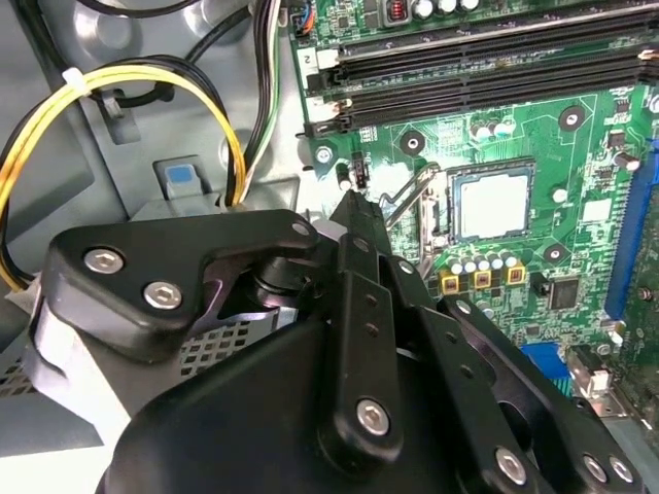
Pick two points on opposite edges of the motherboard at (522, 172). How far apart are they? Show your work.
True span ≈ 16.2 cm
Opposite edges: (316, 172), (638, 172)
Apparent span = 638 − 316 = 322 px
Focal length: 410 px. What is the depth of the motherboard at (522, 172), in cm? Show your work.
Depth = focal length × true span ÷ apparent span = 410 × 16.2 ÷ 322 = 20.6 cm
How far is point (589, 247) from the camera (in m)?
0.226
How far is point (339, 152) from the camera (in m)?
0.200
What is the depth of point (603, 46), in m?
0.174
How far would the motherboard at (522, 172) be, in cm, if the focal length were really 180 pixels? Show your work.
Depth = focal length × true span ÷ apparent span = 180 × 16.2 ÷ 322 = 9.1 cm
